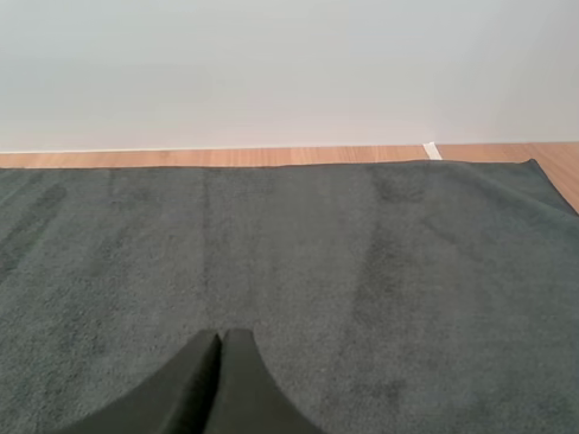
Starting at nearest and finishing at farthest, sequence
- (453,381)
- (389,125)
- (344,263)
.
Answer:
(453,381) → (344,263) → (389,125)

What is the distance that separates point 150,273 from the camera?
31.9 cm

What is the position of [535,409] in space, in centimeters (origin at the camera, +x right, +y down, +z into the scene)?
(12.5, 9.8, 23.3)

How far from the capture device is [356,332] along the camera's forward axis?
276 mm

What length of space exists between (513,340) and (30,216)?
0.37 m

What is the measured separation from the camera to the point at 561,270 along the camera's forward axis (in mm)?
320

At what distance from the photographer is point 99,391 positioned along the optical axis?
241 millimetres

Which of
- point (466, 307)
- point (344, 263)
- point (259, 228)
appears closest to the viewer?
point (466, 307)

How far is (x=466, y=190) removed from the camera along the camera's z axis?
1.332ft

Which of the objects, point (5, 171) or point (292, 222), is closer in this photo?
point (292, 222)

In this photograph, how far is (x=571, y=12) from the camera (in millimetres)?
412

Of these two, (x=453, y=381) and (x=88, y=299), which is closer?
(x=453, y=381)

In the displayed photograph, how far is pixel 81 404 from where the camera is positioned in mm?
235

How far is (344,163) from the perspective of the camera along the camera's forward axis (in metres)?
0.45

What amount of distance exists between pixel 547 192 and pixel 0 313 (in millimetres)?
433

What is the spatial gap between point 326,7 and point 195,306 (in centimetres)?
28.1

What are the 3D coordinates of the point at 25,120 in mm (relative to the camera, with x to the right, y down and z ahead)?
(-269, -98, 459)

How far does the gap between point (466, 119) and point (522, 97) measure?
55 millimetres

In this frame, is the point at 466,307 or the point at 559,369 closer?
the point at 559,369

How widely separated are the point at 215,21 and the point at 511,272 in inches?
12.53

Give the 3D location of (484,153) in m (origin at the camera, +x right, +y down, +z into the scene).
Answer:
(0.196, -0.064, 0.466)

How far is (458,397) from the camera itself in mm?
240

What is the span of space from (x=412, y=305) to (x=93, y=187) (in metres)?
0.29
